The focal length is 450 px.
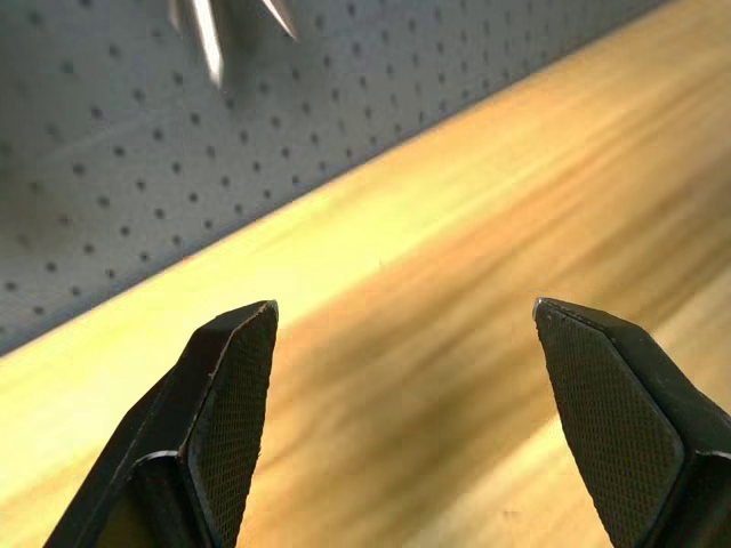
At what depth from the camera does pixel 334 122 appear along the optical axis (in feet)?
1.155

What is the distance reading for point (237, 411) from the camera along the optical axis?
75 millimetres

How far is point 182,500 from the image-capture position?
0.200 ft

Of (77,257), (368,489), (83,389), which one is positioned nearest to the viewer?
(368,489)

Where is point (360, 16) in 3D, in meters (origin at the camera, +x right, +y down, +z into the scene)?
(-0.002, -0.183, 0.311)

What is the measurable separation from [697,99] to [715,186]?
111 mm

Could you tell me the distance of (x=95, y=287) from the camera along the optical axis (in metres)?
0.324

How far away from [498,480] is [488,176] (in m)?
0.217

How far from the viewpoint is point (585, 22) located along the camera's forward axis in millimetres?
435

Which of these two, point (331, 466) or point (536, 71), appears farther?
point (536, 71)

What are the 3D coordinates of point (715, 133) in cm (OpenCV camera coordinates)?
(25.6, -10.6, 32.1)

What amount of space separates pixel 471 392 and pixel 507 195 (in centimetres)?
15.5

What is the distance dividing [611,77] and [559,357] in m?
0.399

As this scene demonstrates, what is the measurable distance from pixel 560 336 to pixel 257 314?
0.063 m

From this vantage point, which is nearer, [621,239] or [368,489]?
[368,489]

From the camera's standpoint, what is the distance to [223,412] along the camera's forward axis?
0.070 meters

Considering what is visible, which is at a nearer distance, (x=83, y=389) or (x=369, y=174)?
(x=83, y=389)

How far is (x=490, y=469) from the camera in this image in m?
0.192

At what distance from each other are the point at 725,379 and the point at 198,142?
32.4 centimetres

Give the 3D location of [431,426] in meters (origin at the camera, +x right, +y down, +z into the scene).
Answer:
(0.032, 0.069, 0.210)

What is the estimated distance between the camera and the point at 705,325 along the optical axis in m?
0.218

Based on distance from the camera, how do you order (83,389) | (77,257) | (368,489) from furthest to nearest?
(77,257) → (83,389) → (368,489)

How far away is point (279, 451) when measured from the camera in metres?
0.214
